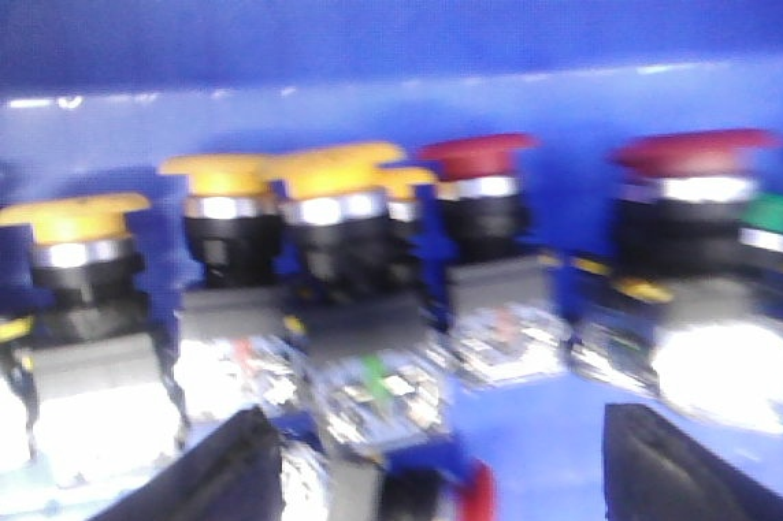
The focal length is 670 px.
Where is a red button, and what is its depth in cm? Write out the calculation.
Location: (479, 156)
Endpoints: (476, 138), (480, 177)
Apparent size = sqrt((480 - 476)**2 + (177 - 138)**2) = 39 px
Actual size ~ 1.2 cm
Distance = focal length * actual size / apparent size = 670 * 1.2 / 39 = 20.6 cm
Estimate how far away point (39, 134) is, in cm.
21.2
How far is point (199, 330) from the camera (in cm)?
19.1
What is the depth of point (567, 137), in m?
0.237
